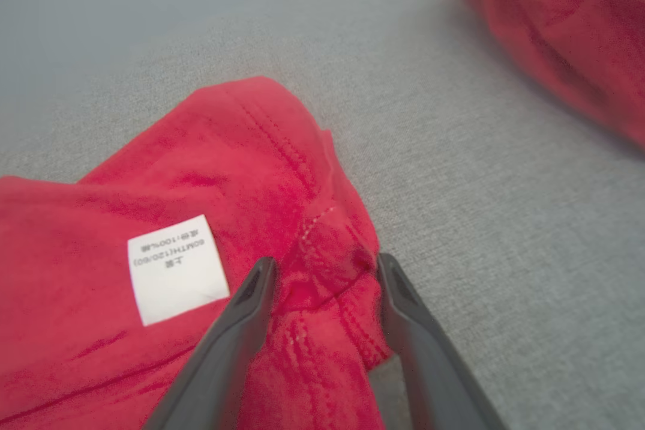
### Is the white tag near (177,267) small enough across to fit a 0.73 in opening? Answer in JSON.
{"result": false}

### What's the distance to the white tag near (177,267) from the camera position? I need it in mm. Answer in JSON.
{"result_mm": 96}

